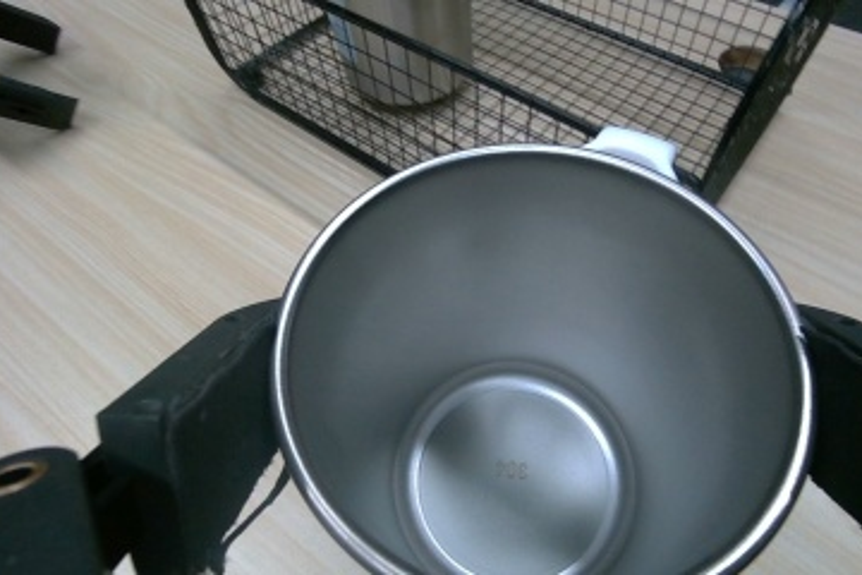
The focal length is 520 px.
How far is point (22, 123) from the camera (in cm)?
35.0
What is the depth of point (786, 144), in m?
0.329
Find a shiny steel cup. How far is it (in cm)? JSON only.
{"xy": [542, 391], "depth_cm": 12.8}
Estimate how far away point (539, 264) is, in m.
0.114
